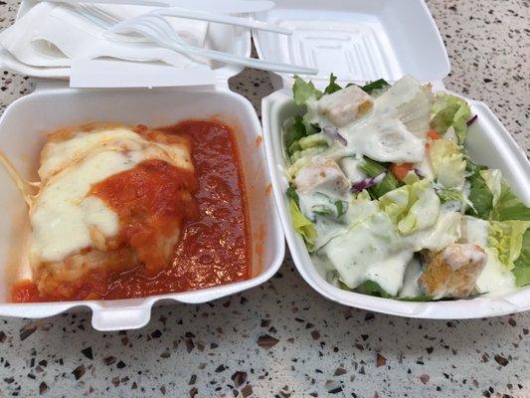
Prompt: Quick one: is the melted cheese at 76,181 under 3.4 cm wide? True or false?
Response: False.

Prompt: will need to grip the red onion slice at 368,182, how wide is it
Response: 0.5 cm.

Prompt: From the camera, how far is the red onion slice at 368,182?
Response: 39.9 cm.

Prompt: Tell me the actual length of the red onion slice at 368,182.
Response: 2.0 cm.

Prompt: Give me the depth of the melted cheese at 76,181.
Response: 38.3 cm.

